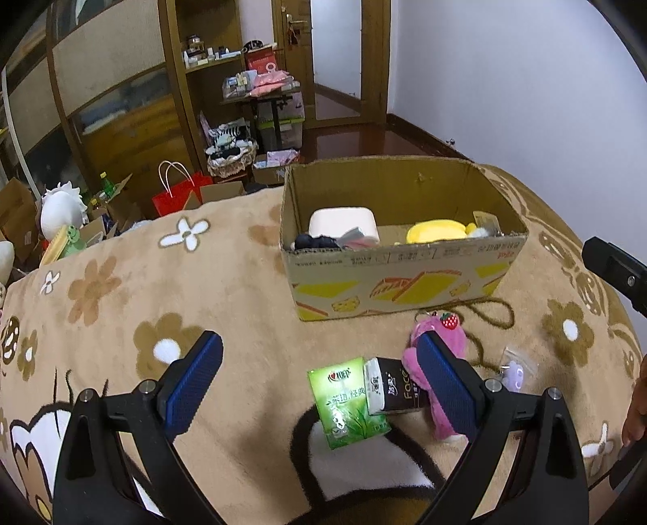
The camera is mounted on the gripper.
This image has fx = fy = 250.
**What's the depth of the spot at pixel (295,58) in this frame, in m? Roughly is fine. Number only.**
1.31

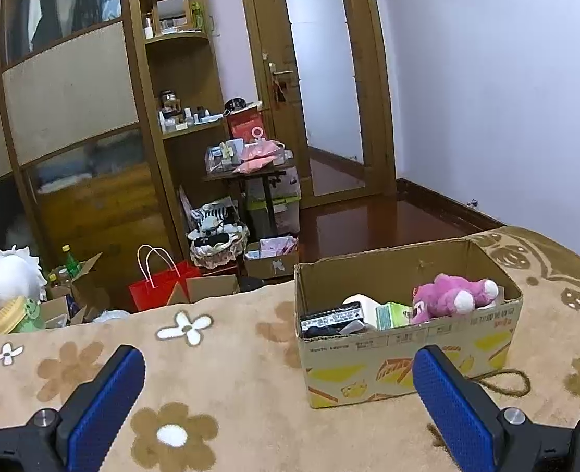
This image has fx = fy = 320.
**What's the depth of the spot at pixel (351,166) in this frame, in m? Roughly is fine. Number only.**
2.21

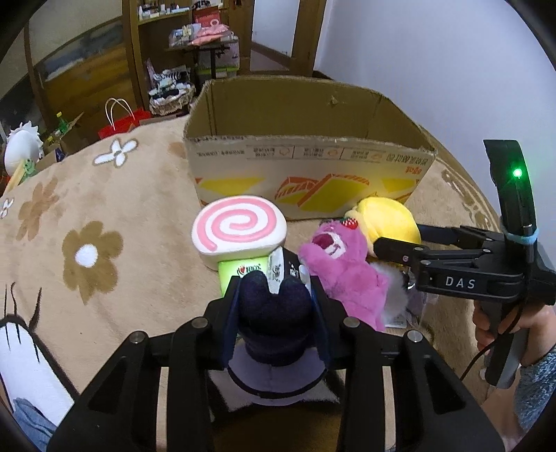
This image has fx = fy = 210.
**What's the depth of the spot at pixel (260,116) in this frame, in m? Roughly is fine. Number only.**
0.26

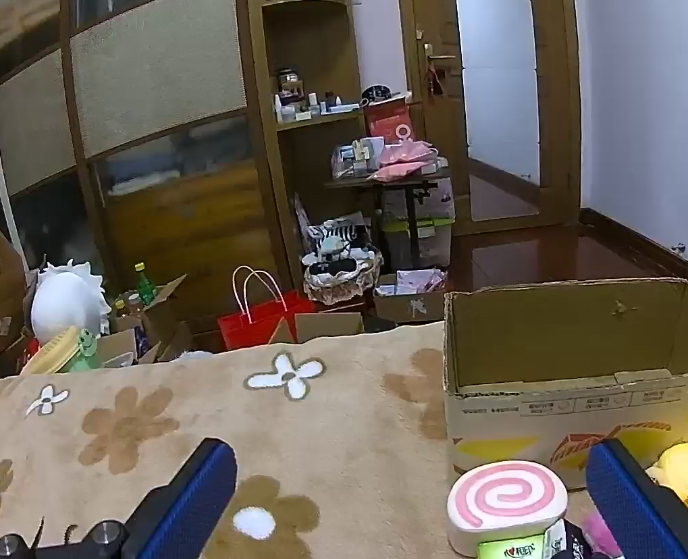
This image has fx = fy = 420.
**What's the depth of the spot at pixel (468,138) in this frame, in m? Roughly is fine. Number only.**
1.94

